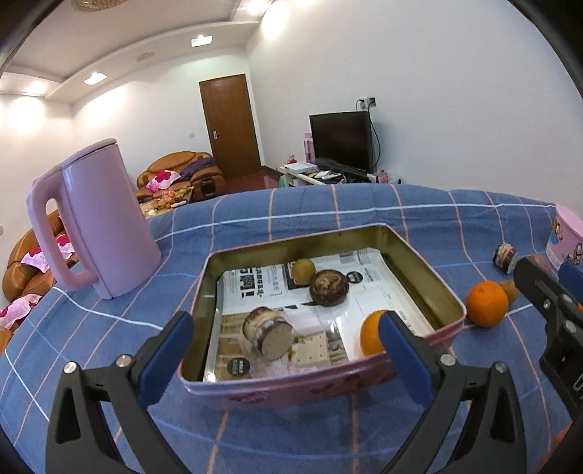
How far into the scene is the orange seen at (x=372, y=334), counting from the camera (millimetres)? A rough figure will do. 141 millimeters
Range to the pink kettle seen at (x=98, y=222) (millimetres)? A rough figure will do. 216 millimeters
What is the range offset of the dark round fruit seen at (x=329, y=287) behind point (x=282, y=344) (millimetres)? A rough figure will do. 36 millimeters
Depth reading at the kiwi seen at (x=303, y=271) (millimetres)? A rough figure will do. 223 millimeters
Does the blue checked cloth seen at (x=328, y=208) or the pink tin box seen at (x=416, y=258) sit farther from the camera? the blue checked cloth
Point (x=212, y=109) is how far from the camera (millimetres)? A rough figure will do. 3340 millimeters
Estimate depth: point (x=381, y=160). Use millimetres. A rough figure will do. 1419 millimeters
